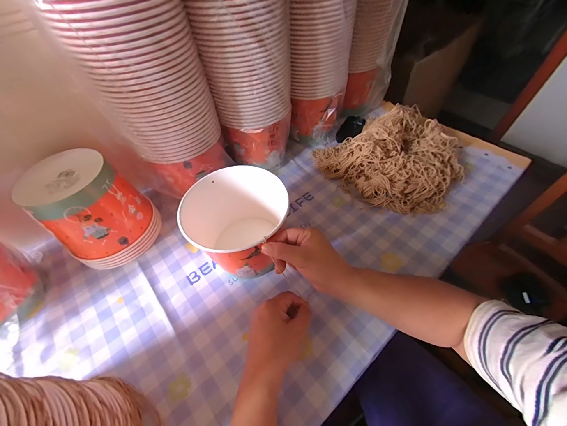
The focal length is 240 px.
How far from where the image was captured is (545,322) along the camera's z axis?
0.27 metres

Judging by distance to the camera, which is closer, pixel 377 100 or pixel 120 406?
pixel 120 406

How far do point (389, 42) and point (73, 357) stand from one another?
2.870ft

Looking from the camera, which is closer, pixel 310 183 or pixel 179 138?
pixel 179 138

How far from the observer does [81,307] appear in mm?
412

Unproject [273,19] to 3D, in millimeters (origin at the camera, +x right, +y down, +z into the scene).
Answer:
(-15, -292, 361)

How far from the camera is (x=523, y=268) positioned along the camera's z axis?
772mm

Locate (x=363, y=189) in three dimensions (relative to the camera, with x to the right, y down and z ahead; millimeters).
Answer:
(166, -48, 496)

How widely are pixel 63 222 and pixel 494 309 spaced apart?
620 millimetres

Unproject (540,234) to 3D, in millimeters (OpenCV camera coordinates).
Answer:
(766, 63, 710)

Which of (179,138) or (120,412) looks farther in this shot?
(179,138)

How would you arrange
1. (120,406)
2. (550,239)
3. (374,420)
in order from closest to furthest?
(120,406)
(374,420)
(550,239)

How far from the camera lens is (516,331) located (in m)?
0.26

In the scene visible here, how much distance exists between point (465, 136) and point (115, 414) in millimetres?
889

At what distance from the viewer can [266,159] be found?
21.70 inches

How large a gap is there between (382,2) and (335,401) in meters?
0.70

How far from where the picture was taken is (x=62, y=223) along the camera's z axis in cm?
37.3

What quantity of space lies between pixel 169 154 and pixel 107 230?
16.4 cm

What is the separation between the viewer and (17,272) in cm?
38.0

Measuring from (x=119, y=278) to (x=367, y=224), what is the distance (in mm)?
485

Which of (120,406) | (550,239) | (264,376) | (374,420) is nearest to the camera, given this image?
(264,376)

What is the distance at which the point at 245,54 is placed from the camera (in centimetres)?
37.0

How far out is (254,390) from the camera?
26.5 centimetres
